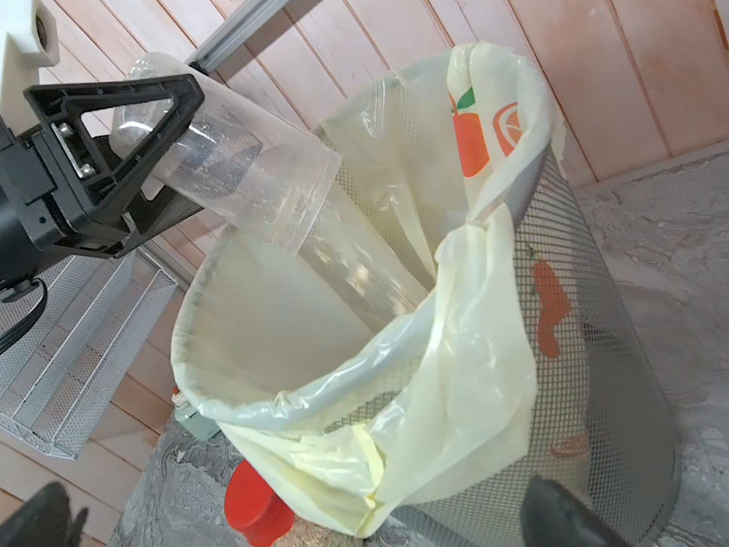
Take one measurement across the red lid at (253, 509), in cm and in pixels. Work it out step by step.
Actual size ≈ 6.5 cm
Edge pixels: (229, 482), (278, 537)
Apparent size = √((278 − 229)² + (537 − 482)²) = 74 px
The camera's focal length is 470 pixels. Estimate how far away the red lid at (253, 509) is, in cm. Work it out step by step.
Distance from the camera = focal length × actual size ÷ apparent size = 470 × 6.5 ÷ 74 = 41.3 cm
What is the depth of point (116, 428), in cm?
86.8
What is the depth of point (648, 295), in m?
0.420
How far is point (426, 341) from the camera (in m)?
0.176
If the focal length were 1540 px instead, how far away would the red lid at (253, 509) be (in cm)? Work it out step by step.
Distance from the camera = focal length × actual size ÷ apparent size = 1540 × 6.5 ÷ 74 = 135.3 cm
